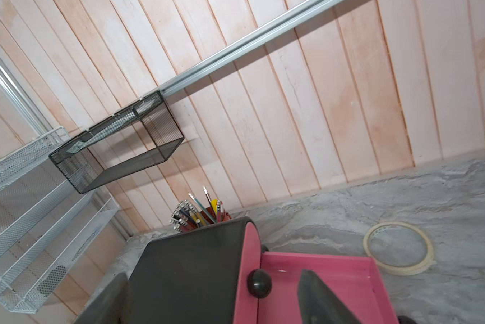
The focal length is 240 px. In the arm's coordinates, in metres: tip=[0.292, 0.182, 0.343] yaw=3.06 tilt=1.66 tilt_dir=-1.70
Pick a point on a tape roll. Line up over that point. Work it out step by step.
Tape roll: at (397, 247)
Going straight down, the gripper lands: below the picture
Offset right in the picture ≈ 0.161 m
Offset up in the picture ≈ 0.256 m
Picture right, in the arm's axes = (cos(yaw), sin(yaw)) = (cos(3.06), sin(3.06)) = (-0.997, 0.082)
Picture up, in the arm's axes = (-sin(yaw), cos(yaw)) = (-0.082, -0.997)
Move = offset right * picture right + offset up * picture up = 0.161 * (-0.997, 0.082) + 0.256 * (-0.082, -0.997) = (-0.182, -0.242) m
Goal = tip + move = (0.292, 0.182) + (-0.182, -0.242) = (0.110, -0.060) m
Length of the move = sqrt((-0.182)^2 + (-0.242)^2) = 0.303 m
Lined up before moving (within 0.02 m)? 0.303 >= 0.02, so no
